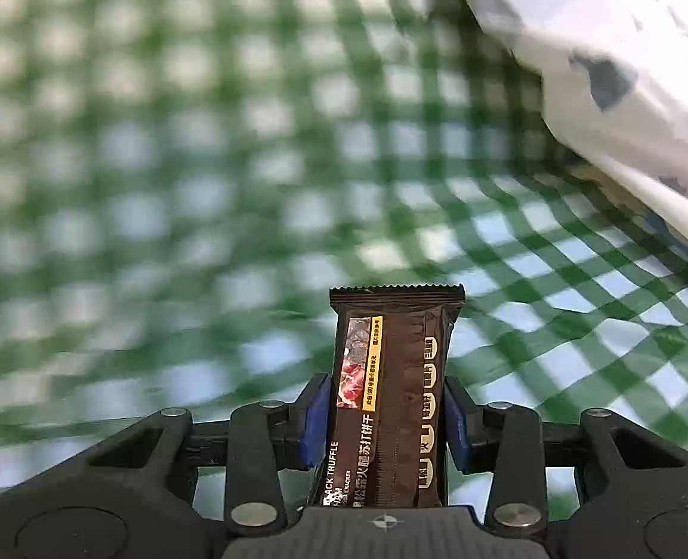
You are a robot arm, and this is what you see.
In this image, the depth of the dark brown cracker packet @ (394,388) is roughly 11.6 cm.
The point at (307,327) lies at roughly 32.8 cm from the camera.
The camera is separated from the point at (523,246) by 38.7 cm.
